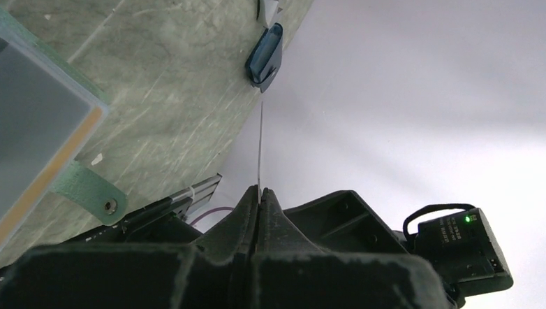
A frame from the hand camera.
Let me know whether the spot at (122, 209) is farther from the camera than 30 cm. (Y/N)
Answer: N.
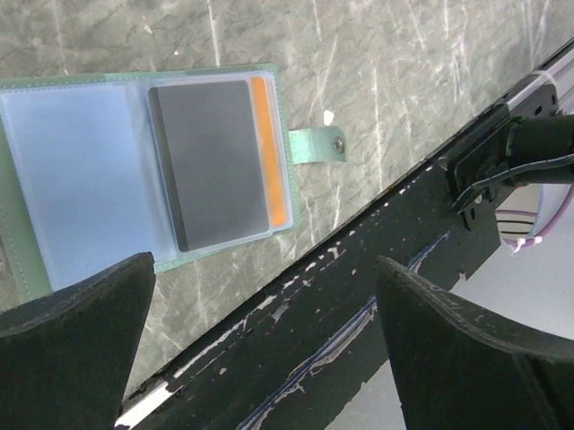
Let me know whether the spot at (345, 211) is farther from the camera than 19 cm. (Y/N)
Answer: Y.
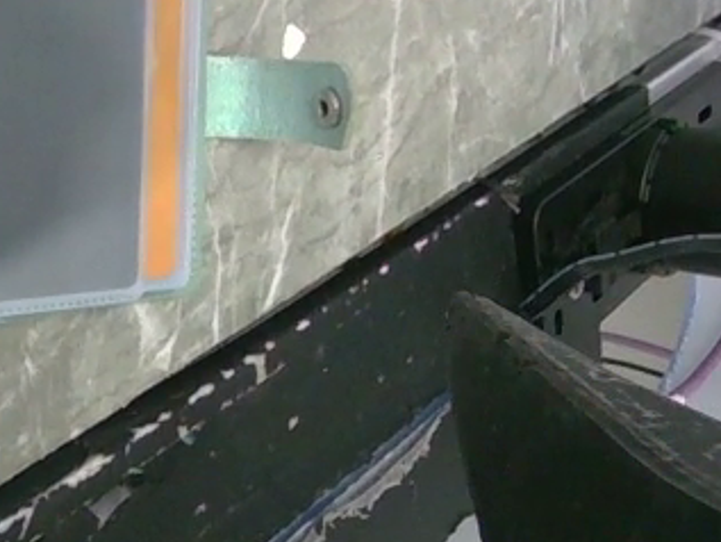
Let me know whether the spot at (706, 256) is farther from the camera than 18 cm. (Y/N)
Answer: Y.
